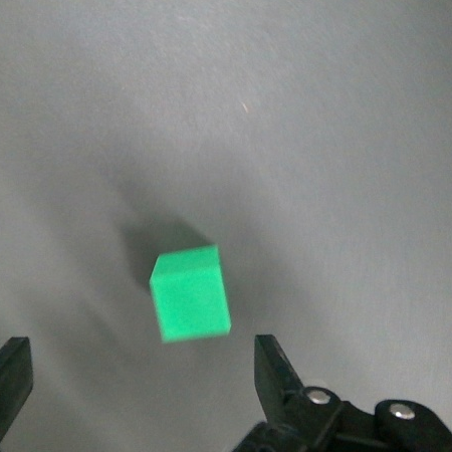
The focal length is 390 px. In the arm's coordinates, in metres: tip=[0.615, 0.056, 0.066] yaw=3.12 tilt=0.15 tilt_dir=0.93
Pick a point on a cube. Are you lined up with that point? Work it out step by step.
Cube: at (191, 293)
Where the gripper would land: (153, 326)
Error right in the picture ≈ 0.019 m
Error up in the picture ≈ 0.017 m
Picture right, in the arm's axes = (cos(yaw), sin(yaw)) = (cos(3.12), sin(3.12)) = (-1.000, 0.022)
Picture up, in the arm's axes = (-sin(yaw), cos(yaw)) = (-0.022, -1.000)
Move = error right × picture right + error up × picture up = 0.019 × (-1.000, 0.022) + 0.017 × (-0.022, -1.000) = (-0.019, -0.017) m
Target = tip + move = (0.615, 0.056) + (-0.019, -0.017) = (0.596, 0.039) m
Distance to move = √((-0.019)² + (-0.017)²) = 0.025 m
Lined up (within 0.02 m)? 0.025 ≥ 0.02, so no
